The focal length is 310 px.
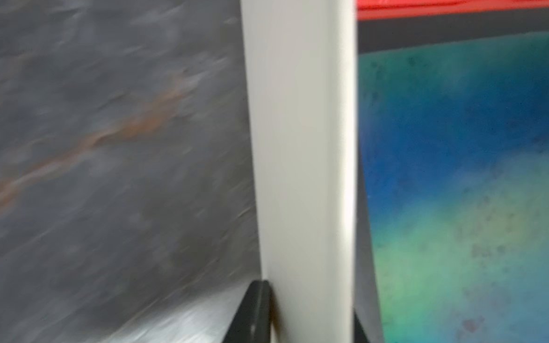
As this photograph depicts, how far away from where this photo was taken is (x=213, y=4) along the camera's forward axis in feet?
0.366

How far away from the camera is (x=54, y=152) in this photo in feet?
0.314

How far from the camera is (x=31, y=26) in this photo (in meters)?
0.094

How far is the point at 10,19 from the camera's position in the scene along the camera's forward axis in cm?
9.2

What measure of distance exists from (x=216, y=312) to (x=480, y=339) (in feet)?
0.334

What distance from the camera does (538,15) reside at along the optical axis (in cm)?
11.5

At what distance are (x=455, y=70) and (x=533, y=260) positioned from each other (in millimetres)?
87

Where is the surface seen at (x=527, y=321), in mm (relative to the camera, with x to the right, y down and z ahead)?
(108, 60, 129)

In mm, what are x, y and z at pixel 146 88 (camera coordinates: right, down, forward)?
(-42, -26, 104)

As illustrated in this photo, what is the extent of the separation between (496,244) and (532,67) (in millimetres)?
66

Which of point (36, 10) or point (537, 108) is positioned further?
point (537, 108)

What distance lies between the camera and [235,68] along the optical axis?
0.373ft

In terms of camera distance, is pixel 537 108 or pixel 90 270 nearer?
pixel 90 270

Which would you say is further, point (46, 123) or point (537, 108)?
point (537, 108)

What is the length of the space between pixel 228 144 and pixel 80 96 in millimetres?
47

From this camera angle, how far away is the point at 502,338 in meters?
0.124

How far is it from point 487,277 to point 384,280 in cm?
4.9

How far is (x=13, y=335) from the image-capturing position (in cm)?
9.2

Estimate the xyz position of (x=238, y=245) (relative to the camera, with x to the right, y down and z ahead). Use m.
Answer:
(-0.013, 0.025, 0.114)

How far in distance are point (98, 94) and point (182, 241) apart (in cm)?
5.1

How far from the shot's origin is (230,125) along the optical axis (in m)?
0.113
